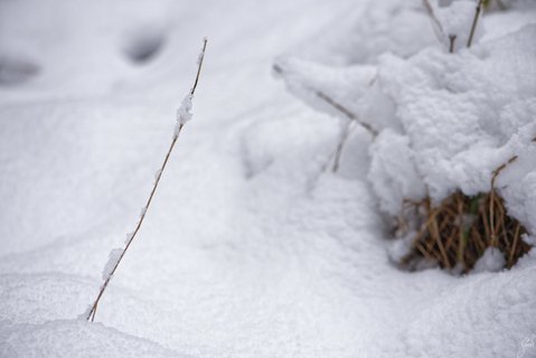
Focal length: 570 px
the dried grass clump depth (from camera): 64 centimetres
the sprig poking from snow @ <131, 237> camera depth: 52 centimetres
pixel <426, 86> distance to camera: 69 centimetres
